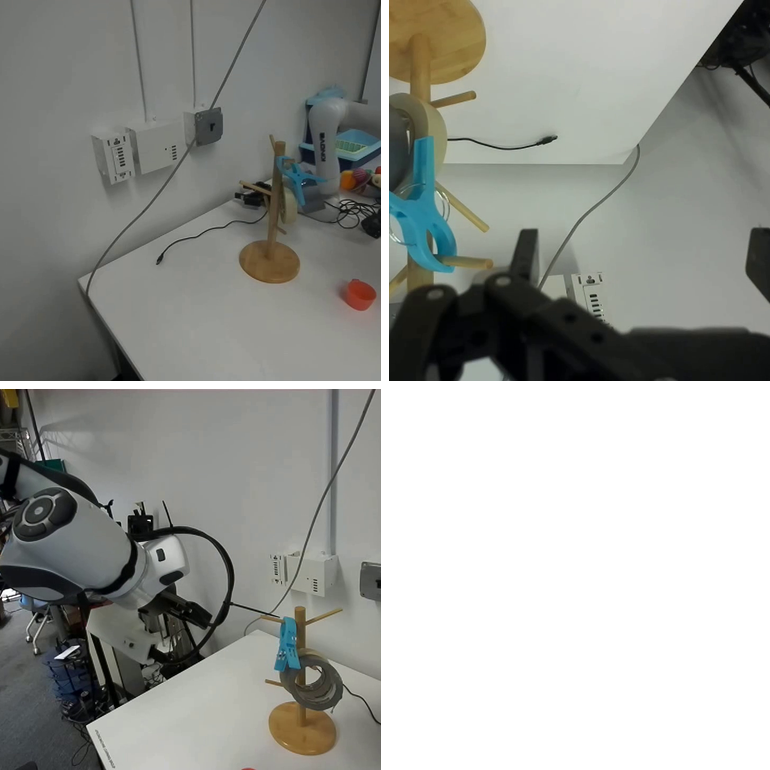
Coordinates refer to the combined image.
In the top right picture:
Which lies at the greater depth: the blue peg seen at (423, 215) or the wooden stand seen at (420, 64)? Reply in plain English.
I think the wooden stand.
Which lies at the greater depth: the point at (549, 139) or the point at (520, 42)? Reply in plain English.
I think the point at (549, 139).
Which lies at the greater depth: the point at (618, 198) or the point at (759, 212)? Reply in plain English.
I think the point at (759, 212).
